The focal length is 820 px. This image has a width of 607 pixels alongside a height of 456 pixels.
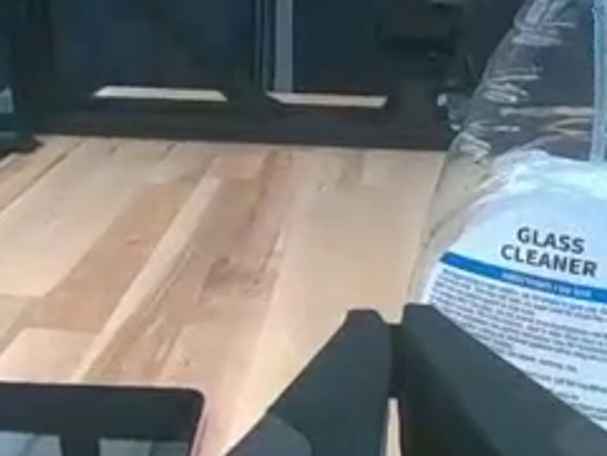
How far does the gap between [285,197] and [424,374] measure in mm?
552

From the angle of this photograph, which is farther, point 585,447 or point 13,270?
point 13,270

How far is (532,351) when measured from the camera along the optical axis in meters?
0.273

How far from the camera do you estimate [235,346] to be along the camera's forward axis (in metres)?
0.440

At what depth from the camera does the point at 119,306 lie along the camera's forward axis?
1.575 ft

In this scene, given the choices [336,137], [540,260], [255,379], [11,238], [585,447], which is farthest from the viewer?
[336,137]

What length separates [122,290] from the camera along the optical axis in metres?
0.496

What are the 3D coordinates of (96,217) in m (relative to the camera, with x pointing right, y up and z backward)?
(-0.151, 0.008, -0.598)

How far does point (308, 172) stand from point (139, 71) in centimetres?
23.0

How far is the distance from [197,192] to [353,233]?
142mm

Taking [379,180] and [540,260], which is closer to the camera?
[540,260]

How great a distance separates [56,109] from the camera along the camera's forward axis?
786 mm

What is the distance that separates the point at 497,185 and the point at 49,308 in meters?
0.300

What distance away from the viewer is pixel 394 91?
77.4 cm

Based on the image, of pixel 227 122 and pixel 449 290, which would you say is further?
pixel 227 122

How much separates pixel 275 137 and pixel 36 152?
0.716ft

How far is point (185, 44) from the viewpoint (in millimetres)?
776

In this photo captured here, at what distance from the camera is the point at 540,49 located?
0.850 ft

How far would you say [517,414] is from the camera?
2.89 inches

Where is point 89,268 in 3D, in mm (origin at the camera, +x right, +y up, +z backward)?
(-137, -25, -525)

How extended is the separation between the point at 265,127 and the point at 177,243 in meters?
0.242

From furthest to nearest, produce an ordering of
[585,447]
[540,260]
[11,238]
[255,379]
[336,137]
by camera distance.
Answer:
[336,137] > [11,238] > [255,379] > [540,260] > [585,447]

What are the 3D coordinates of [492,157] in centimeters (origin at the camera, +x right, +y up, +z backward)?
(6.5, 2.4, -27.9)
